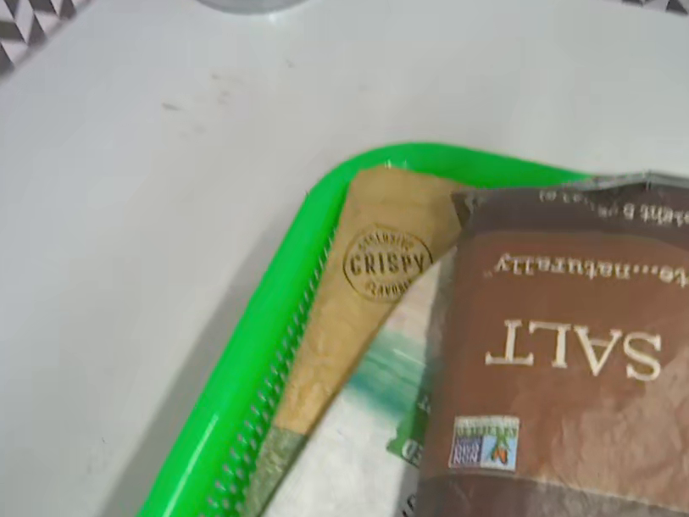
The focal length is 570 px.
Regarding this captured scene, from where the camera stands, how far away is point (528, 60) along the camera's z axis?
0.550m

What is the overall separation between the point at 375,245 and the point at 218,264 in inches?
6.39

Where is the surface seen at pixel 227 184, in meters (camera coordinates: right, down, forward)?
(-0.089, -0.049, 0.469)

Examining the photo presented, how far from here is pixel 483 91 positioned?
522 millimetres

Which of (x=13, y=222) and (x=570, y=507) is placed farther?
(x=13, y=222)

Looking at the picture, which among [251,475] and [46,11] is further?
[46,11]

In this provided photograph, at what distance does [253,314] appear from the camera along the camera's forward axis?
281mm

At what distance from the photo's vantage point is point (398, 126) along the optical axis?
498 mm

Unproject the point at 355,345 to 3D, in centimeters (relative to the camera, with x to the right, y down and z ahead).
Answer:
(0.7, 4.0, 26.4)

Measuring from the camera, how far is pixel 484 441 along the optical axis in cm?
20.4

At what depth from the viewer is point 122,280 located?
0.416 meters

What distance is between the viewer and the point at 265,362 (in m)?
0.273

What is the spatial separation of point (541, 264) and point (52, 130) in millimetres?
441

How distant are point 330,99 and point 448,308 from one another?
0.311 m

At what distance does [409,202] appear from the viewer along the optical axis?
1.026 ft

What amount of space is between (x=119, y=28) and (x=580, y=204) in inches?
20.12

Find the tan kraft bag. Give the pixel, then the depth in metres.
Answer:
(384, 265), 0.289 metres

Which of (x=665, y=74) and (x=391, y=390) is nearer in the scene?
(x=391, y=390)
